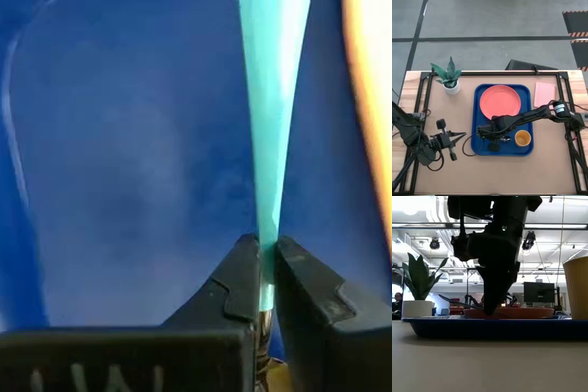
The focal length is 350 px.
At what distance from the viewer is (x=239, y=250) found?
9.2 centimetres

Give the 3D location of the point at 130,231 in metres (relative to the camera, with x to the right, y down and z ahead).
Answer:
(-0.025, 0.014, 0.143)

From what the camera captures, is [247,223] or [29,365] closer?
[29,365]

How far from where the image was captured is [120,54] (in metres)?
0.133

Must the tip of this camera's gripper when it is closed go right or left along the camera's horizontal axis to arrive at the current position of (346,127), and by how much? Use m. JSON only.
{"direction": "right", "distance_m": 0.030}

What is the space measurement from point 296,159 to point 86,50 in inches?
3.37

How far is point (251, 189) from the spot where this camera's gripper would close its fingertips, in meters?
0.032

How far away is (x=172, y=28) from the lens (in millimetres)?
129

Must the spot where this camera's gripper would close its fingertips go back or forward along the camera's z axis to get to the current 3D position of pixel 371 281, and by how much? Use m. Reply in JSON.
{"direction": "forward", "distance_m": 0.024}

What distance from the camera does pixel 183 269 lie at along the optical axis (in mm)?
143

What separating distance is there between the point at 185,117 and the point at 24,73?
0.060m

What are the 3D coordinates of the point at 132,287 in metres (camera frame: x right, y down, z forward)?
(-0.025, 0.036, 0.146)

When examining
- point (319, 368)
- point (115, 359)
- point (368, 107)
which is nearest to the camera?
point (115, 359)

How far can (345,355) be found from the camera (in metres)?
0.052

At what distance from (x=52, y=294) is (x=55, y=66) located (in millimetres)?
87

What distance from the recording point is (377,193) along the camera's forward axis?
0.124m

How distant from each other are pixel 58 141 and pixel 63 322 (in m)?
0.072

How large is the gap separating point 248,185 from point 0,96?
3.71 inches

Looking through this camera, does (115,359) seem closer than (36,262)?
Yes

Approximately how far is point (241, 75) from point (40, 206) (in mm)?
90

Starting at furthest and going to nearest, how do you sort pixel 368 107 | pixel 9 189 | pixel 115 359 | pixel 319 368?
1. pixel 9 189
2. pixel 368 107
3. pixel 319 368
4. pixel 115 359

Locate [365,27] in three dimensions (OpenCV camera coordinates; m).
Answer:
(0.055, -0.054, 0.108)

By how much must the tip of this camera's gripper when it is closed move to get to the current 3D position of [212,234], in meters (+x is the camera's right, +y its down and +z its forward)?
(-0.018, -0.004, 0.030)

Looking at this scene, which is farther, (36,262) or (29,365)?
(36,262)

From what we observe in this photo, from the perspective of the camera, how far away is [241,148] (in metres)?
0.130

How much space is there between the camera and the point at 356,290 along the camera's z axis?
0.225 feet

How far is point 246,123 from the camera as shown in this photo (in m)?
0.128
